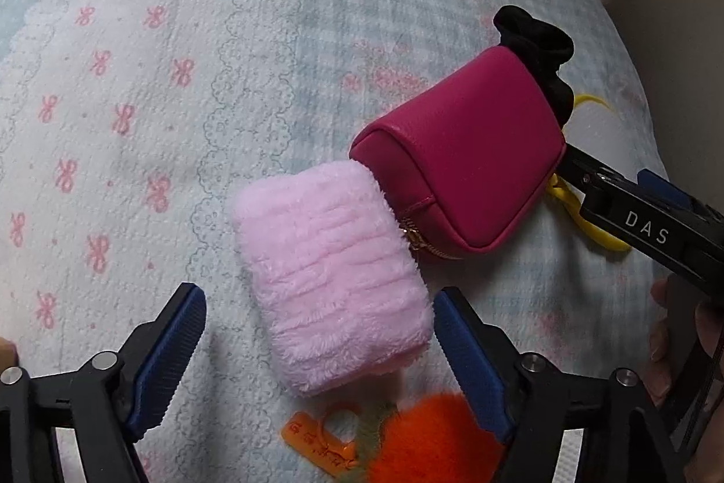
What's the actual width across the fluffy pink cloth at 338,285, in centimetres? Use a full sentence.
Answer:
The fluffy pink cloth at 338,285 is roughly 4.7 centimetres across.
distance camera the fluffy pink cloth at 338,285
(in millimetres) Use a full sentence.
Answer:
From the viewpoint of this photo, the fluffy pink cloth at 338,285 is 97 millimetres away.
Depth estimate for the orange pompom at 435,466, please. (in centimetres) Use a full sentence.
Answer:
From the lens, the orange pompom at 435,466 is about 8.4 centimetres away.
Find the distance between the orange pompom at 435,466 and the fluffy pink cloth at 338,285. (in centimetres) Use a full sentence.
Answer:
From the orange pompom at 435,466 to the fluffy pink cloth at 338,285 it is 6.9 centimetres.
